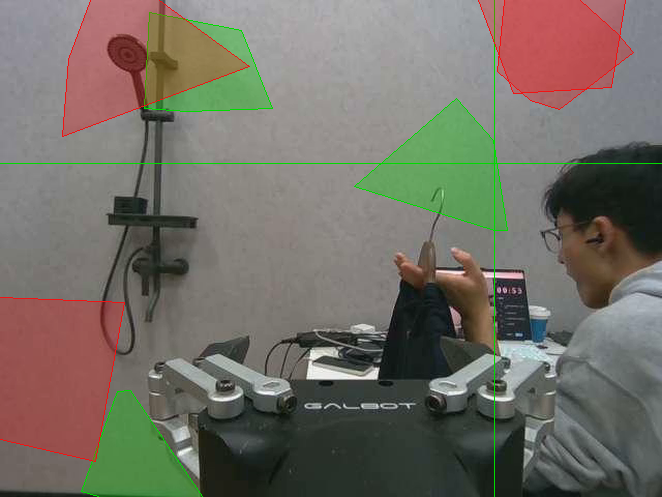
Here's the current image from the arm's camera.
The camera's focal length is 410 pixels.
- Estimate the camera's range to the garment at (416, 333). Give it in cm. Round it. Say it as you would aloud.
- fifty-nine centimetres
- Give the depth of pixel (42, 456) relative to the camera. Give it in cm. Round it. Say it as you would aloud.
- one hundred fifty-four centimetres
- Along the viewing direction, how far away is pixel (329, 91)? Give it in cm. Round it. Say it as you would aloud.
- one hundred forty-five centimetres
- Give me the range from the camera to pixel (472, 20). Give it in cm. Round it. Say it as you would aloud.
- one hundred forty-four centimetres
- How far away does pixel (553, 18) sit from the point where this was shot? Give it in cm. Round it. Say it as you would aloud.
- one hundred forty-three centimetres
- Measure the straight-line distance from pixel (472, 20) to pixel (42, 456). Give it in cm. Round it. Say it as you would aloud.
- two hundred twenty-seven centimetres
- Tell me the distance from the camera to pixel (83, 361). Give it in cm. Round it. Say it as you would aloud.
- one hundred fifty-one centimetres
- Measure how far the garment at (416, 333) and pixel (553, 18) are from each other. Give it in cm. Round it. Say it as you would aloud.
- one hundred forty-four centimetres
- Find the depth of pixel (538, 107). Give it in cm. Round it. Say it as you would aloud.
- one hundred forty-five centimetres
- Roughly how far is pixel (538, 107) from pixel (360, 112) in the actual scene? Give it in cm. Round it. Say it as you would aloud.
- sixty-four centimetres
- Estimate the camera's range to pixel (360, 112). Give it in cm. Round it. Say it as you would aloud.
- one hundred forty-six centimetres
